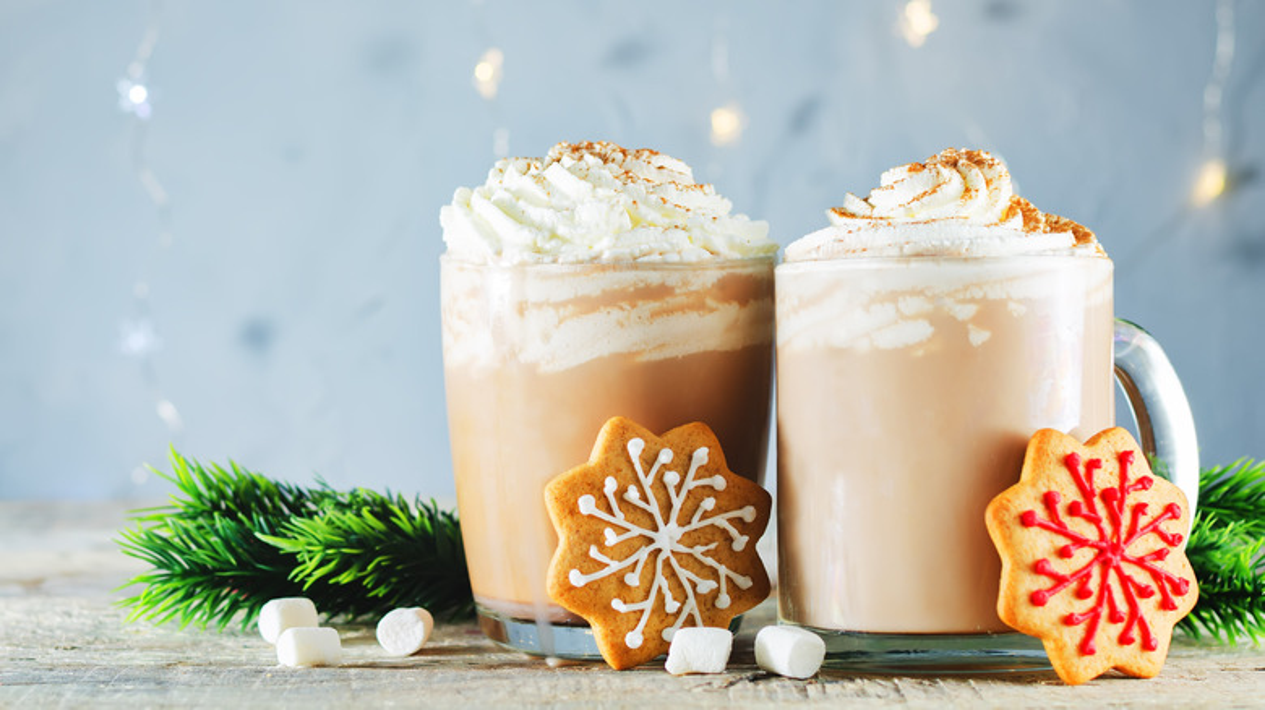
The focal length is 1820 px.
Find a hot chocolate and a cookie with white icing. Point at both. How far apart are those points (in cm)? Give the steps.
Hot chocolate: pixel (587, 342), depth ≈ 45.5 cm
Cookie with white icing: pixel (656, 540), depth ≈ 45.0 cm
Offset across the image ≈ 5.2 cm
Depth offset = 45.5 - 45.0 = 0.5 cm
Straight-line distance = √(offset across the image² + depth offset²) = √(5.2² + 0.5²) = 5.2 cm
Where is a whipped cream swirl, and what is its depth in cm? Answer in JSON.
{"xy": [596, 211], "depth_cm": 45.9}
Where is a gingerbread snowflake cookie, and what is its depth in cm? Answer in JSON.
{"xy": [1093, 555], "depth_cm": 42.9}
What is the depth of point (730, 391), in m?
0.47
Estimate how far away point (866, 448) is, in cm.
43.8
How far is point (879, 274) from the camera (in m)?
0.43
